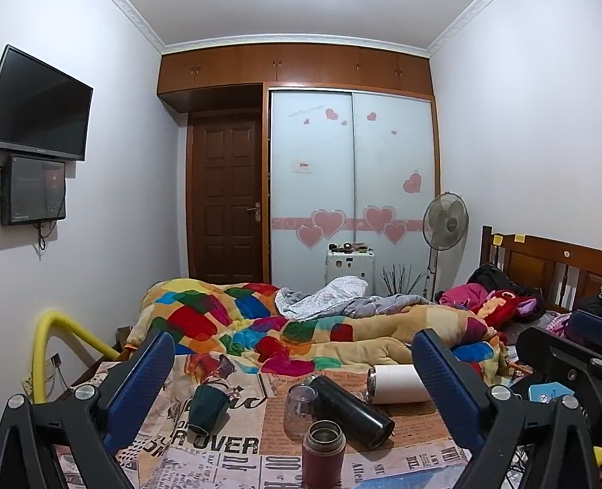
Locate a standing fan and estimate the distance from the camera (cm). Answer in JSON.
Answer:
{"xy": [444, 220], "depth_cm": 187.6}

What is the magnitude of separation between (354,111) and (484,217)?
138.6 centimetres

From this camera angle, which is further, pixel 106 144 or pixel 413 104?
pixel 413 104

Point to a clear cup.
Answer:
(300, 409)

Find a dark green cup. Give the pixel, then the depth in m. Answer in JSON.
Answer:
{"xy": [209, 407], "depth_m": 0.445}

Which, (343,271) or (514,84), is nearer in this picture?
(514,84)

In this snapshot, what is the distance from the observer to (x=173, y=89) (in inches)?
85.57

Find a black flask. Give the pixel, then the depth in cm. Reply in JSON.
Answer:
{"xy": [350, 411], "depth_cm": 44.2}

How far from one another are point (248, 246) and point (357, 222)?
4.012 ft

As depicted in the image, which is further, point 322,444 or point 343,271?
point 343,271

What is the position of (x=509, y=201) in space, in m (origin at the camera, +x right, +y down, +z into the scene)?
(1.290, -0.269, 1.423)

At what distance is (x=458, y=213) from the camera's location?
6.143ft

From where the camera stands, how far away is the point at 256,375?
759 millimetres

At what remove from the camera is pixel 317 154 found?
2340 millimetres

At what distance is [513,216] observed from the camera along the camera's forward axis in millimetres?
1398

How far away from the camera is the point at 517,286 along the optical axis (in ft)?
3.865

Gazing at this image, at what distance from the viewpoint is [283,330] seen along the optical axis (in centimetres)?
104.3

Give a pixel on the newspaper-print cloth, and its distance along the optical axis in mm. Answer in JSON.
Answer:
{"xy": [223, 453], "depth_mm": 391}

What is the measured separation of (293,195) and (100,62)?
6.045ft

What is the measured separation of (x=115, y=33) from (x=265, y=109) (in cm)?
142.1

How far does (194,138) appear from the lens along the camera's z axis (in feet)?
9.418

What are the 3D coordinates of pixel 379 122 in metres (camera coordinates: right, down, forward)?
(0.694, -1.066, 2.299)

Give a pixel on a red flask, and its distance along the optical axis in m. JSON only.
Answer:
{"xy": [324, 453], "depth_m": 0.300}
